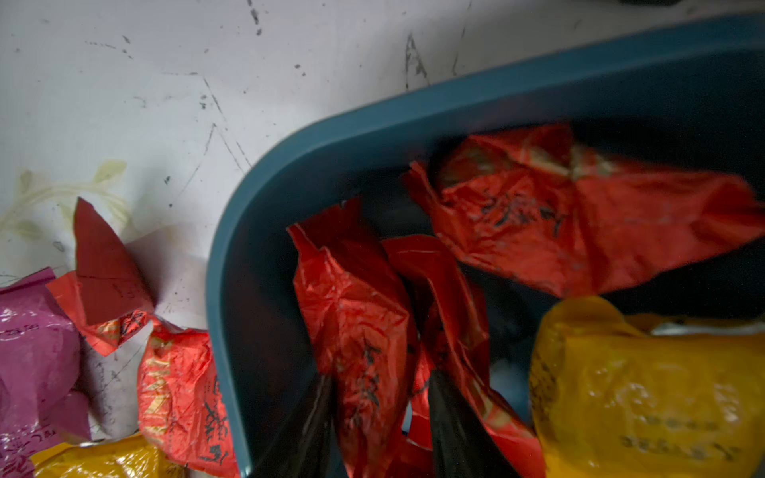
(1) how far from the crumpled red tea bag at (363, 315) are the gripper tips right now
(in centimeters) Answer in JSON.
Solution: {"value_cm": 2.7}
